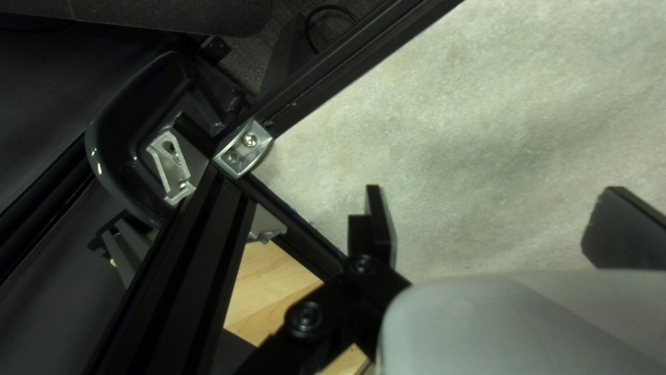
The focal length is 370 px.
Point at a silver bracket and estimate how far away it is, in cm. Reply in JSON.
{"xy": [244, 146], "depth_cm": 22.6}
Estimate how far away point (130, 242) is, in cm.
22.5
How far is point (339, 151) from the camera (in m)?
0.24
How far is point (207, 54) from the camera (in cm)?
108.4
